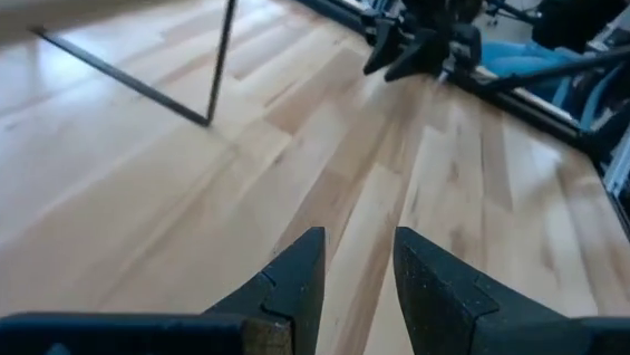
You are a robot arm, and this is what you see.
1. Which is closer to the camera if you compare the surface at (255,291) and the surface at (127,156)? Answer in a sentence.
The surface at (255,291) sits closer.
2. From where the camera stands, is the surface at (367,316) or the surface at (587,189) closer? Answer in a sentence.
The surface at (367,316) is the nearer one.
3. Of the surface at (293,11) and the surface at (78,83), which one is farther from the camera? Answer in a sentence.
It would be the surface at (293,11).
